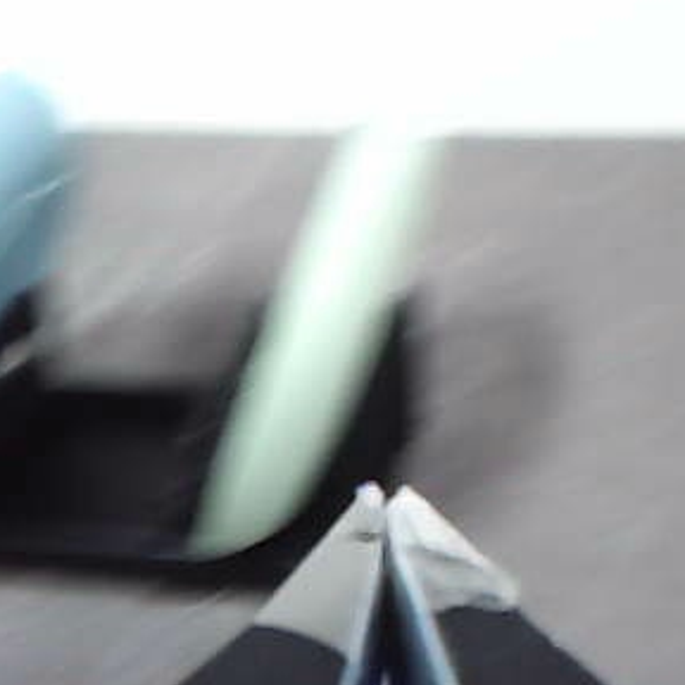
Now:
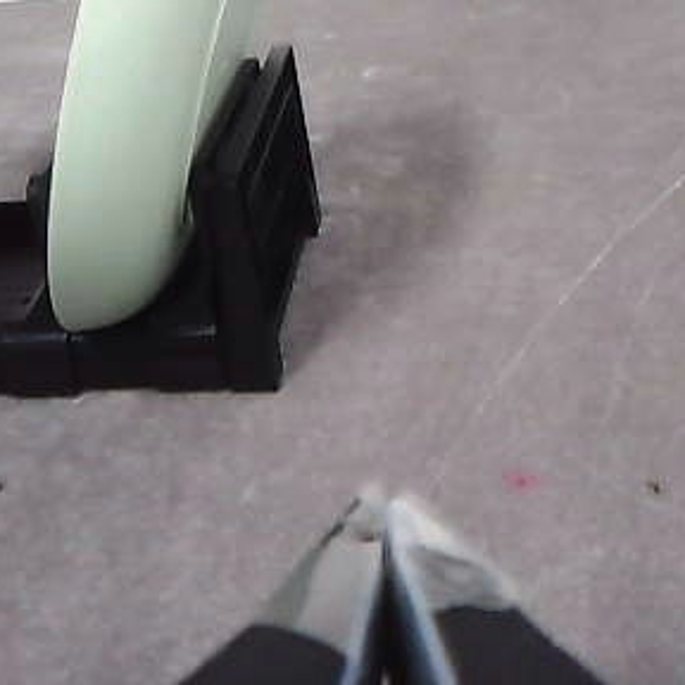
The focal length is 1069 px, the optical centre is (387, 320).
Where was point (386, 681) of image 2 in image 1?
on the gripper
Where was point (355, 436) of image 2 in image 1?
hidden
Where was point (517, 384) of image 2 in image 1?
[586, 632]
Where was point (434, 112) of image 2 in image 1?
[526, 311]
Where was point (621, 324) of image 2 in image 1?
[683, 580]
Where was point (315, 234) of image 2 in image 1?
[414, 437]
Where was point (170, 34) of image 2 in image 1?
[334, 353]
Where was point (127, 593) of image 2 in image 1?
out of view
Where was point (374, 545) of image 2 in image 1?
on the gripper
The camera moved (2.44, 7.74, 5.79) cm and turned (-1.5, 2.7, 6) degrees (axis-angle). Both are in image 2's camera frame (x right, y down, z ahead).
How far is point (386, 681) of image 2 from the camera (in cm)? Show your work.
Match in image 1: it moves with the camera, so can't triangulate
Depth ≈ 11.9 cm
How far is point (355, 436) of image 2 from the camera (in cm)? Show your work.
Match in image 1: hidden, so can't triangulate
Depth ≈ 33.3 cm
